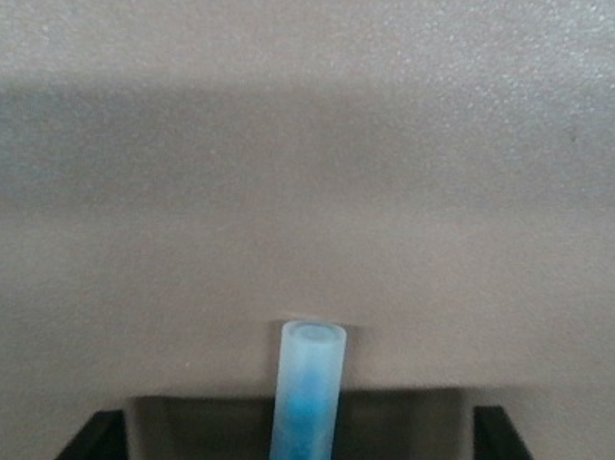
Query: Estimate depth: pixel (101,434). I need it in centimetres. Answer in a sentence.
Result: Pixel (101,434) appears at a camera distance of 14.0 cm.
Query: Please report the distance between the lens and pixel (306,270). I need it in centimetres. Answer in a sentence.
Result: By my estimate, pixel (306,270) is 14.8 cm from the camera.
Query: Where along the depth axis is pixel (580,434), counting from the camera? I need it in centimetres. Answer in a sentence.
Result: Pixel (580,434) sits 15.6 cm from the camera.
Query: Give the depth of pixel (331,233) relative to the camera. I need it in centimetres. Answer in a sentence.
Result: In this image, the depth of pixel (331,233) is roughly 14.5 cm.
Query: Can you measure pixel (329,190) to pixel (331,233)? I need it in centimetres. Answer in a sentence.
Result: As the crow flies, pixel (329,190) to pixel (331,233) is 1.1 cm.
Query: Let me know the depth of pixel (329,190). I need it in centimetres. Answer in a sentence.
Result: The range from the camera to pixel (329,190) is 14.3 cm.
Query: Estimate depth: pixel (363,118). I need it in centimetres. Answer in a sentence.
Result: Measured from the camera, pixel (363,118) is 13.9 cm away.
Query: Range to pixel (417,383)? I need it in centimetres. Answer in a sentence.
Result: The distance from the camera to pixel (417,383) comes out to 15.4 cm.
